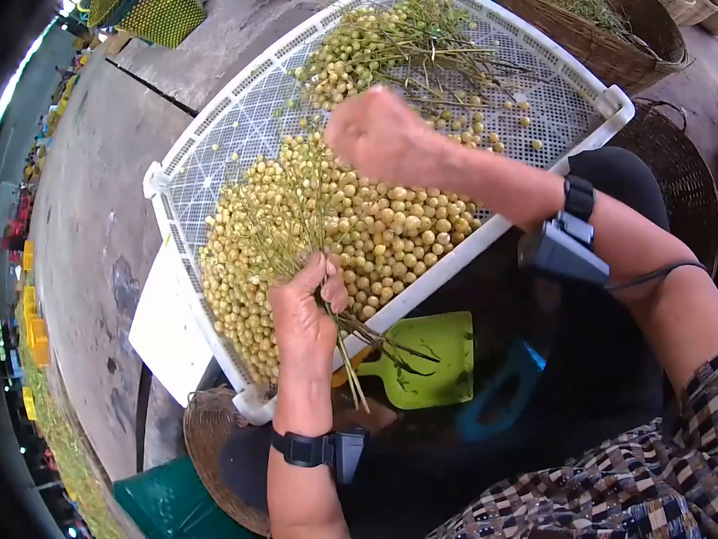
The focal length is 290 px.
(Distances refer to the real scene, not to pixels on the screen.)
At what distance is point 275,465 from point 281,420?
61mm

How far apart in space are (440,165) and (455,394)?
0.632 meters

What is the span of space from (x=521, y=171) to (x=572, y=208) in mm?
46

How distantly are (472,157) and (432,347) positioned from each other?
1.897 ft

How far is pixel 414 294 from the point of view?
1.148 ft

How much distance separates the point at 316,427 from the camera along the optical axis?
26.0 cm

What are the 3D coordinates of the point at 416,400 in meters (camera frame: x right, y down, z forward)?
(0.134, 0.329, 0.668)

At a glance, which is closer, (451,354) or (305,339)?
(305,339)

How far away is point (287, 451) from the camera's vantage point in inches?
9.91

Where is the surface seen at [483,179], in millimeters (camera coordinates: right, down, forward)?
(85, -63, 182)

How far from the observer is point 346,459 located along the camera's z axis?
0.837ft

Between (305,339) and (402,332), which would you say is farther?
(402,332)

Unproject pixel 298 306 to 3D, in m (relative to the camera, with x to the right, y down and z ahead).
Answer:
(-0.057, 0.034, 0.269)

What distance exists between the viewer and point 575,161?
0.905 feet

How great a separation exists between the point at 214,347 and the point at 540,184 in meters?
0.506

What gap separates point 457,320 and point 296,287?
19.35 inches

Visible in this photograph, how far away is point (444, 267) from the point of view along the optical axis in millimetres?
339

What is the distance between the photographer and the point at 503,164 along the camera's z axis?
0.584 ft

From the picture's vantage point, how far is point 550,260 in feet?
0.505

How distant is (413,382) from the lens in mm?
691
